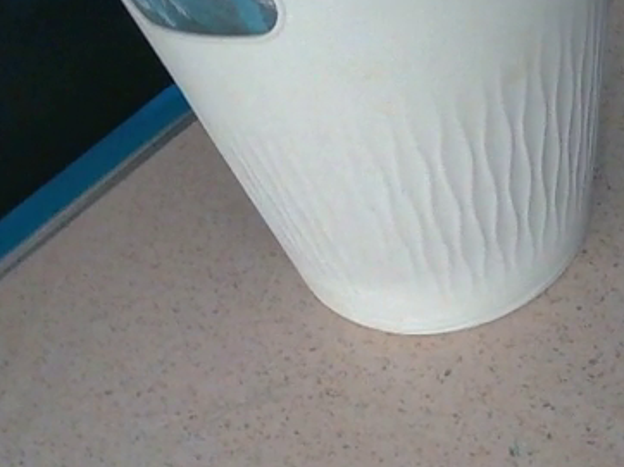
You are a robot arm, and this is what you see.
- Can you tell me whether the spot at pixel <342, 93> or the spot at pixel <455, 433> is closer to the camera?
= spot at pixel <342, 93>
- Find the distance between the spot at pixel <192, 221> and the camera. In inches, please. Number only.
= 23.2
- How far from the camera would you say the spot at pixel <221, 59> is in inches? Number only.
= 11.4
- Find the depth of the spot at pixel <149, 290>. In inches, please. Number only.
= 21.6
- How far away from the viewer does the spot at pixel <383, 345> sit in inches? Number only.
= 17.5
- what is distance of the spot at pixel <188, 281> to the camera
In inches, please. Number only.
= 21.3
- What is the direct line distance between the spot at pixel <221, 59> and the spot at pixel <383, 345> in inches? Number only.
= 9.1
